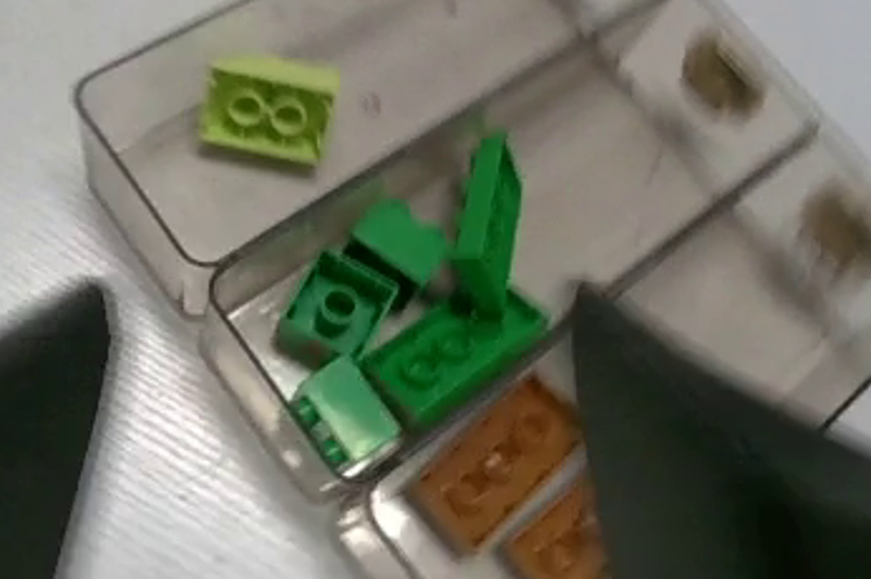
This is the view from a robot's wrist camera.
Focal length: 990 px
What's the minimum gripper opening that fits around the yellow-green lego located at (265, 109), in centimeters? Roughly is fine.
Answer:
5 centimeters
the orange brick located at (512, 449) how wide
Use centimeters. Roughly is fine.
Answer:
I'd say 3 centimeters.
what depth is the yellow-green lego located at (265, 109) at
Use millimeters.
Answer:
Roughly 375 millimeters.
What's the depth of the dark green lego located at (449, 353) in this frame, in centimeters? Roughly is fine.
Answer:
I'd say 35 centimeters.
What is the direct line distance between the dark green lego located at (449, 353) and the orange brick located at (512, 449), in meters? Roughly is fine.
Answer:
About 0.04 meters apart.
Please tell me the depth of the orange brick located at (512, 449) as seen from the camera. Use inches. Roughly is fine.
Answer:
14 inches, roughly.
